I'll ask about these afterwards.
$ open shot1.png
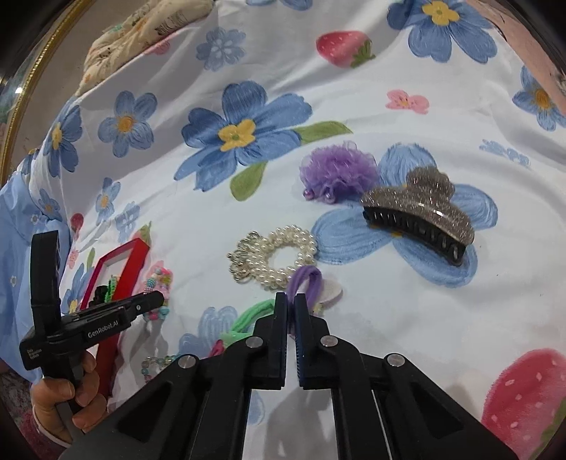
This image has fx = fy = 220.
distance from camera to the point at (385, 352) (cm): 11.4
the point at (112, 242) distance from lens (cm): 40.5
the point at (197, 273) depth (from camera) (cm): 22.0
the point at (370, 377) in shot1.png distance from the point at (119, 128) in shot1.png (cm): 60.8
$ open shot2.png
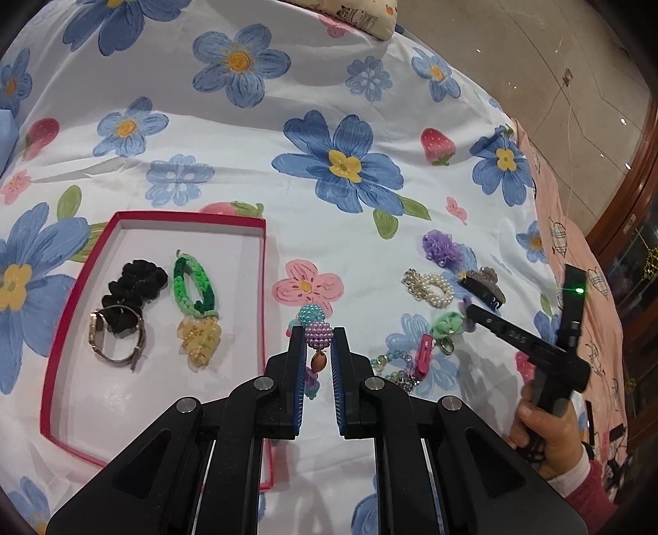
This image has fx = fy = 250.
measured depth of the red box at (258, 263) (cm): 29.3
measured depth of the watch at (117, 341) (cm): 18.3
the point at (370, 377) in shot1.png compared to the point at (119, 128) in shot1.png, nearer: point at (370, 377) in shot1.png
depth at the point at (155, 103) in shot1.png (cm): 34.4
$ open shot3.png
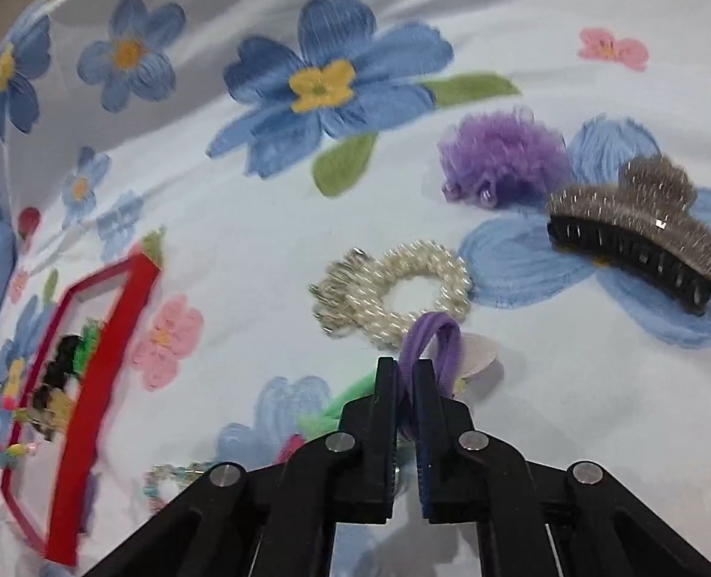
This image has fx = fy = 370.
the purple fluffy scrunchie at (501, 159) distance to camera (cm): 18.9
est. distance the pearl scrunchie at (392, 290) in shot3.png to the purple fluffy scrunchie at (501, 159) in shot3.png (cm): 9.7
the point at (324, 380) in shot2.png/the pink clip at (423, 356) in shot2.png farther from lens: pink clip at (423, 356) in shot2.png
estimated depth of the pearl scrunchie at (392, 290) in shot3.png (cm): 18.8
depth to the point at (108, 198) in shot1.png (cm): 43.7
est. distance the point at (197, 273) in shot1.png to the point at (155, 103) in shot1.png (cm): 41.6
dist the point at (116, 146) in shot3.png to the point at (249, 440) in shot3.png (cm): 50.4
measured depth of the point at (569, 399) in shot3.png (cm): 12.4
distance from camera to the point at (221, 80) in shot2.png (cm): 32.6
